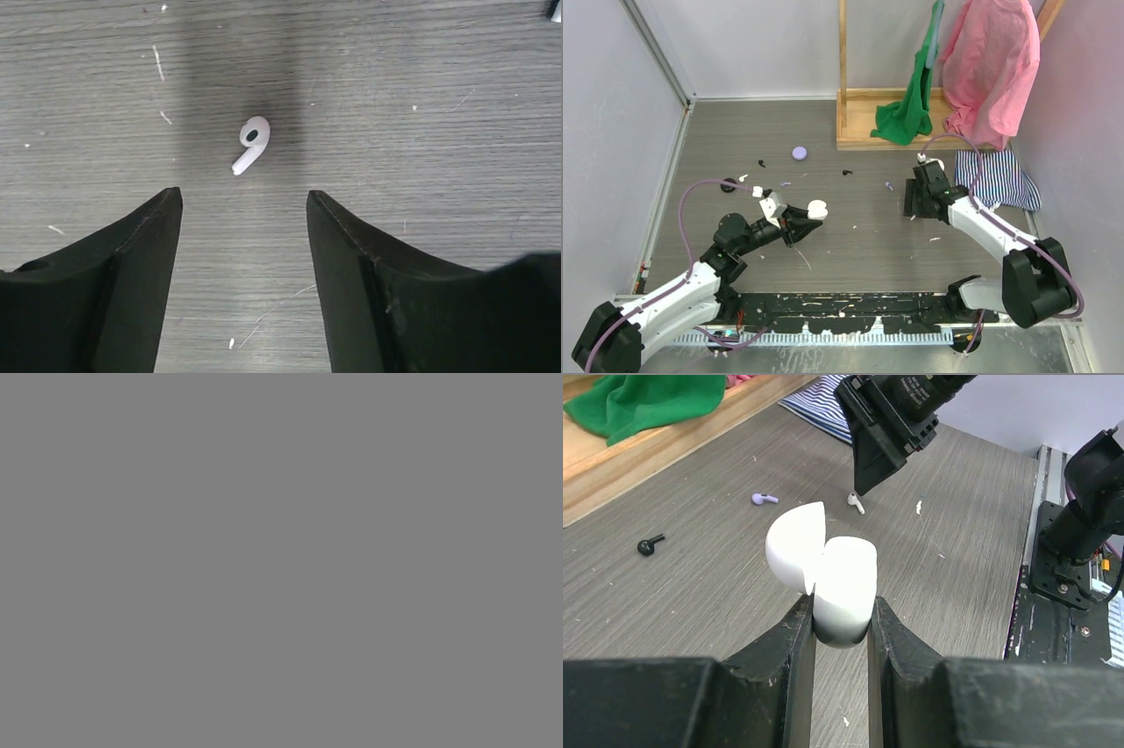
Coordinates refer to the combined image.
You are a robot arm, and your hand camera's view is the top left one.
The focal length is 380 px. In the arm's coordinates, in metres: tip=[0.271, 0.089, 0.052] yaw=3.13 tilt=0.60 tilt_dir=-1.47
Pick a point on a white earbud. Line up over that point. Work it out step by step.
White earbud: pixel (252, 141)
Spot straight below the gripper: (250, 166)
Gap right in the image ≈ 0.002 m
Gap up in the image ≈ 0.015 m
Image right, in the arm's axes = (cos(yaw), sin(yaw)) = (cos(3.13), sin(3.13)) = (-1.000, 0.012)
Image up, in the arm's axes = (-sin(yaw), cos(yaw)) = (-0.012, -1.000)
Move = gap right * image right + gap up * image up = 0.002 * (-1.000, 0.012) + 0.015 * (-0.012, -1.000) = (-0.002, -0.015) m
New position = tip + move = (0.271, 0.089) + (-0.002, -0.015) = (0.269, 0.074) m
Distance to move = sqrt((-0.002)^2 + (-0.015)^2) = 0.015 m
Lined up before moving (within 0.02 m)? 0.015 < 0.02, so yes
